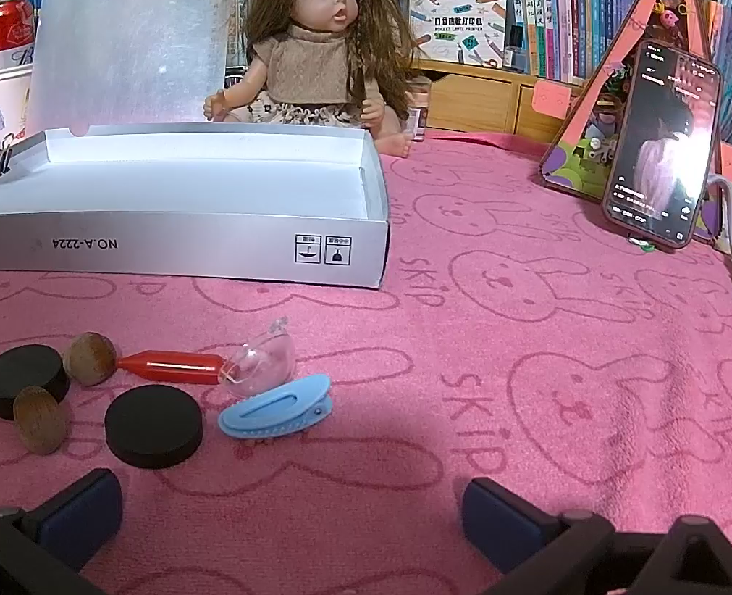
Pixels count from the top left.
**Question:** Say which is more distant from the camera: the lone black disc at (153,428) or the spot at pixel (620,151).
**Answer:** spot at pixel (620,151)

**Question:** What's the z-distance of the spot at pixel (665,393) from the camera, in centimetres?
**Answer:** 21.7

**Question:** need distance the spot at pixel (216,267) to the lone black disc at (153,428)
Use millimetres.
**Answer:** 113

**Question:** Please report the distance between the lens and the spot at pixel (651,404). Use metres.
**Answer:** 0.210

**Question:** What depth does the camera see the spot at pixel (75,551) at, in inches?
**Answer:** 3.6

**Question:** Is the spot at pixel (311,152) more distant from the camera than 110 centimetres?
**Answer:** No

